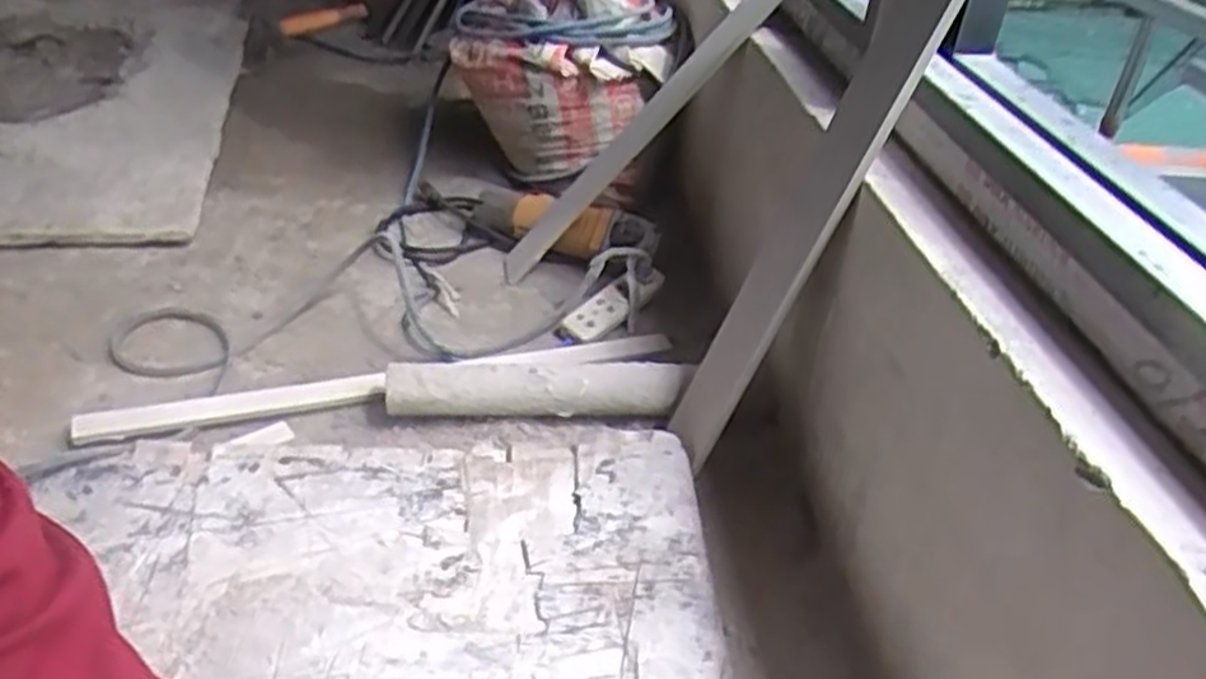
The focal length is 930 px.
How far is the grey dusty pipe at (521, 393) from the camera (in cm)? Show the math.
Edges: (385, 391), (683, 389)
Real size ≈ 28.7 cm
Size in pixels = √((683 − 385)² + (391 − 389)²) = 298 px
Distance from the camera = focal length × real size ÷ size in pixels = 930 × 28.7 ÷ 298 = 89.6 cm
